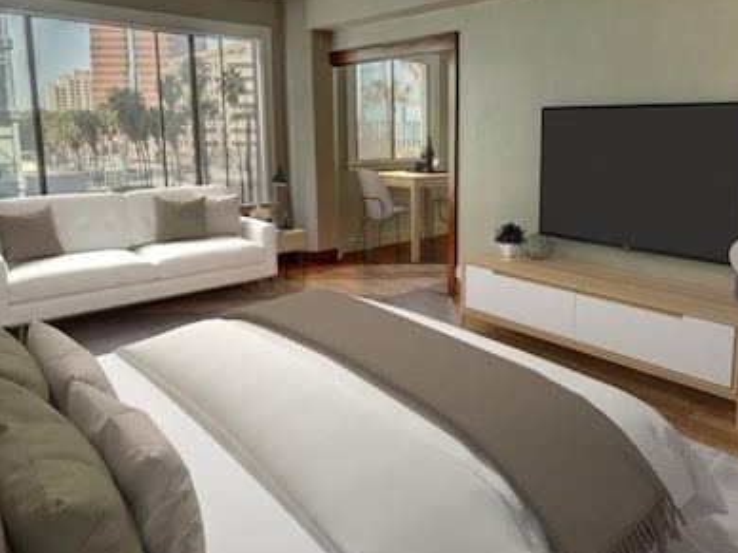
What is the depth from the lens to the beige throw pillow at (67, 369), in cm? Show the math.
Edges: (25, 326), (66, 407)
Actual span across the view: about 23.9 cm
Span in the image = sqrt((66 - 25)^2 + (407 - 326)^2) = 91 px
Focal length: about 600 px
Depth = focal length * actual span / span in the image = 600 * 23.9 / 91 = 157.6 cm
